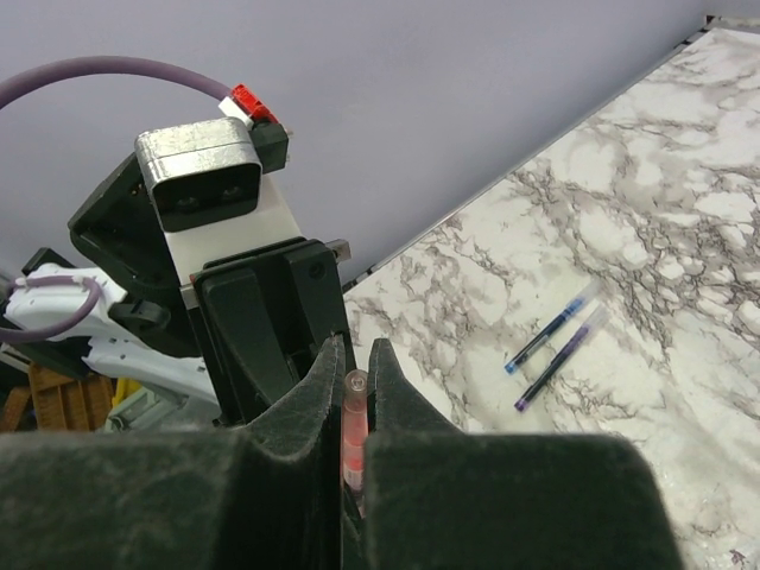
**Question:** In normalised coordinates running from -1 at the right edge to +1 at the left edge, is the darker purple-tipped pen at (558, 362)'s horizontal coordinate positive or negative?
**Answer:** Negative.

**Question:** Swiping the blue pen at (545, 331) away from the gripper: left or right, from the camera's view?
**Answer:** Right.

